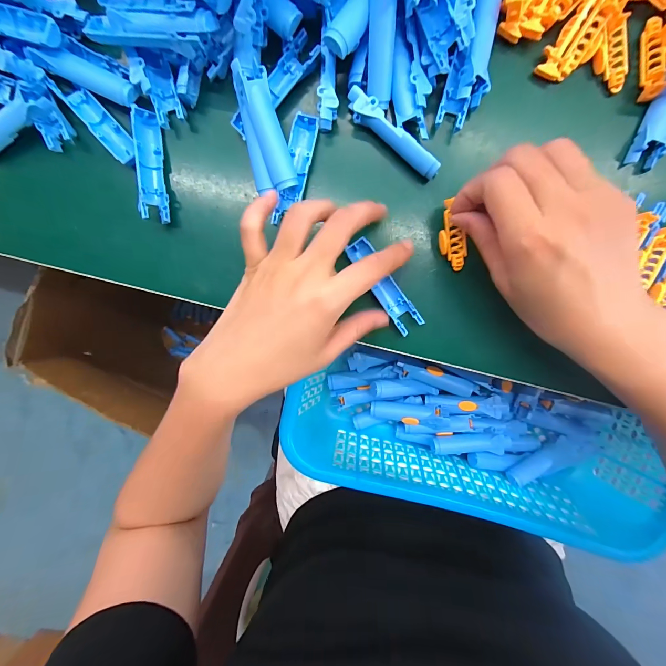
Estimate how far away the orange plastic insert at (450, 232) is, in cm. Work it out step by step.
Opposite edges: (451, 197), (455, 272)
Actual span ≈ 5.2 cm
Span in pixels = √((455 - 451)² + (272 - 197)²) = 75 px
Focal length ≈ 310 px
Depth = focal length · actual span / span in pixels = 310 · 5.2 / 75 = 21.5 cm
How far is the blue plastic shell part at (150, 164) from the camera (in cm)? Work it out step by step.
Opposite edges: (136, 104), (146, 219)
Actual span ≈ 8.3 cm
Span in pixels = √((146 - 136)² + (219 - 104)²) = 115 px
Depth = focal length · actual span / span in pixels = 310 · 8.3 / 115 = 22.4 cm
